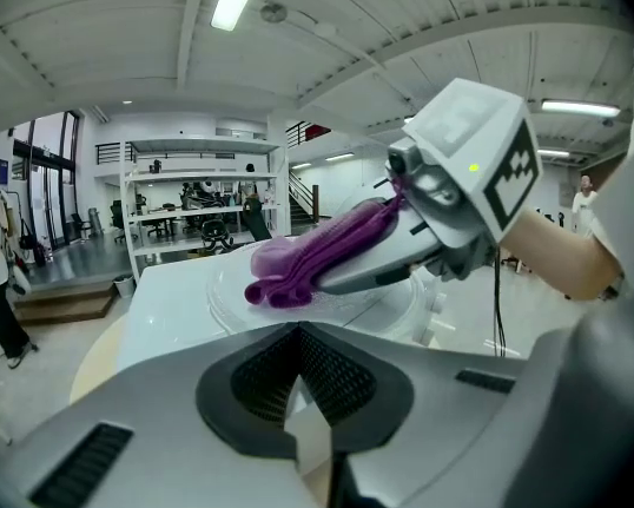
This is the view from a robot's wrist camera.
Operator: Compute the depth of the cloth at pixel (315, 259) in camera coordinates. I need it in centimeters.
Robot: 14cm
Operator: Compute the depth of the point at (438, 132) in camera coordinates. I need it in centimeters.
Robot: 10cm
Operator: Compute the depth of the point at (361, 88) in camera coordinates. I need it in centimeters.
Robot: 212cm
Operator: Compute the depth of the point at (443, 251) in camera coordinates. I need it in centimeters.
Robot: 12cm
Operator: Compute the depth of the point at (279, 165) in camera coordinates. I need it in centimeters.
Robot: 236cm
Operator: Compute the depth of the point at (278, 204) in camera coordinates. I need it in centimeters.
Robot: 258cm
